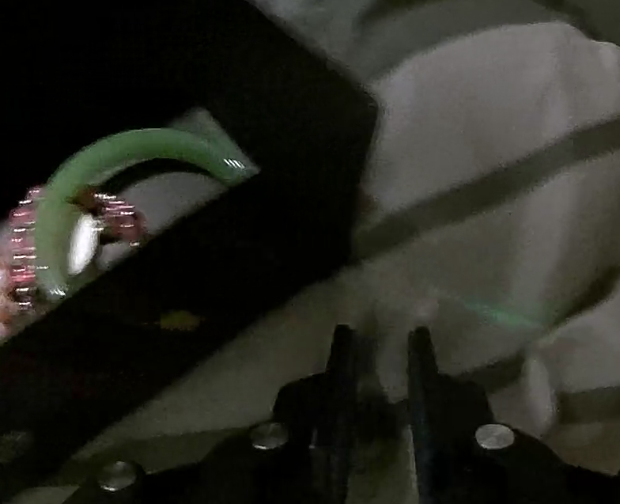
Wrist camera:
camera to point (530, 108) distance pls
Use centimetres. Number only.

12.3

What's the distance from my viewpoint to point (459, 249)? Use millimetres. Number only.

124

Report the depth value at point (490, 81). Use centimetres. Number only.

12.8

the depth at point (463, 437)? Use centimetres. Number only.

7.9

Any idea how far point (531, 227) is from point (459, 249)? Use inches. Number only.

0.8

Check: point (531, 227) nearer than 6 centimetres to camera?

No.

